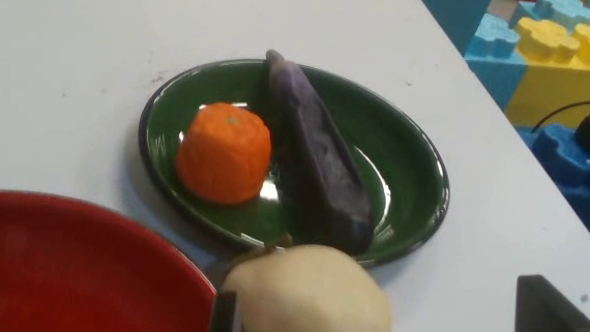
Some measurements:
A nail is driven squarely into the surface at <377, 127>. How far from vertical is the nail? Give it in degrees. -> 45 degrees
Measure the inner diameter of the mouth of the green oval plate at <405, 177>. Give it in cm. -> 21 centimeters
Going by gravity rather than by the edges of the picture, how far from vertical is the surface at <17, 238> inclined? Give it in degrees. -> 51 degrees
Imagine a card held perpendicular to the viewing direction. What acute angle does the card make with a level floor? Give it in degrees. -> 52 degrees
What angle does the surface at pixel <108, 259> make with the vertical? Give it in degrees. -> 44 degrees
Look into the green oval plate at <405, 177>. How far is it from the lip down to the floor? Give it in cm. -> 3 centimeters
